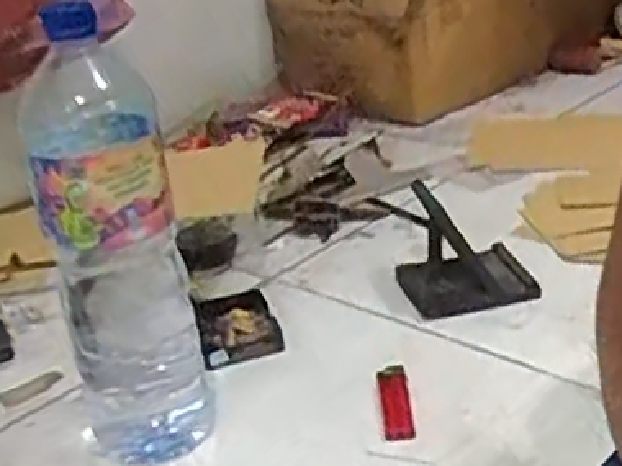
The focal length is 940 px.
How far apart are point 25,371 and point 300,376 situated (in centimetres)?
24.2

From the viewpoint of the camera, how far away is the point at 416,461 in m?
0.652

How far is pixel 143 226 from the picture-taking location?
606mm

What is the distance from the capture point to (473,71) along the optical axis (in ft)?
4.552

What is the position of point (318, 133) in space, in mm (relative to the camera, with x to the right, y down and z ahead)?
(10, -136, 1283)

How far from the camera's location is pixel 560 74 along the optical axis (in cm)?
146.2

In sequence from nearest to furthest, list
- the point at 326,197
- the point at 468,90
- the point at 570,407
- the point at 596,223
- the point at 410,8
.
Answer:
the point at 570,407 → the point at 596,223 → the point at 326,197 → the point at 410,8 → the point at 468,90

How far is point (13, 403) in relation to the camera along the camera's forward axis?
779mm

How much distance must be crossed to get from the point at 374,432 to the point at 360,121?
70.3 centimetres

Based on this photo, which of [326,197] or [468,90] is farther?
[468,90]

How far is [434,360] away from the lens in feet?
2.520

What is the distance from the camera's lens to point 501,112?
54.55 inches

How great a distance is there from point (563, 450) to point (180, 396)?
281 millimetres

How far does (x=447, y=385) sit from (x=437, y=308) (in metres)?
0.114

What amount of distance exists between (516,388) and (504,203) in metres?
0.353

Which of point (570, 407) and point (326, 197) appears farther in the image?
point (326, 197)

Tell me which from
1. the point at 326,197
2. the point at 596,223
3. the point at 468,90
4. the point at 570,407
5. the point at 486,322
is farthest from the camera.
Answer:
the point at 468,90

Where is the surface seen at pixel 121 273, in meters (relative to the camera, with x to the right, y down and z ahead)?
(-0.124, 0.027, 0.630)

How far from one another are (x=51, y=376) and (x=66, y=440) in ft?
0.340

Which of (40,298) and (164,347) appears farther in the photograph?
(40,298)

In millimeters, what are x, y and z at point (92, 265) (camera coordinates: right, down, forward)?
(-140, 21, 615)

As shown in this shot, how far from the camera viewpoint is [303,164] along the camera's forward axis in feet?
3.808

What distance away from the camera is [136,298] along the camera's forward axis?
25.59 inches
